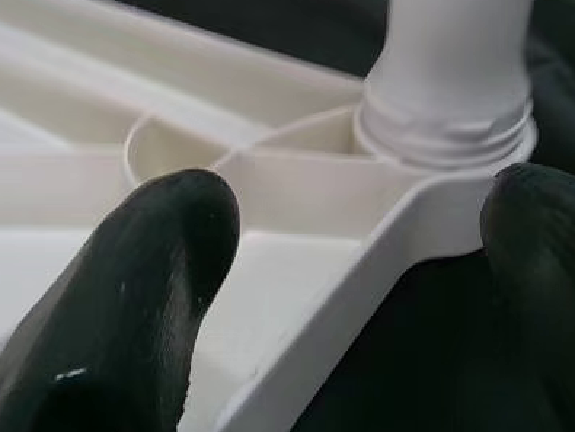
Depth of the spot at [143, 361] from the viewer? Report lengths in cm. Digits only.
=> 6
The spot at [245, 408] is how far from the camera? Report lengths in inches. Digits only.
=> 5
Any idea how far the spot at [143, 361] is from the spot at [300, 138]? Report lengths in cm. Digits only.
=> 14
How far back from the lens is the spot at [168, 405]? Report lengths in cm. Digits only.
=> 7
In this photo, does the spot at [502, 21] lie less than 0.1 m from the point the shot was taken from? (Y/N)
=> N.
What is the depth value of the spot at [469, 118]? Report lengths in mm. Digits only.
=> 166
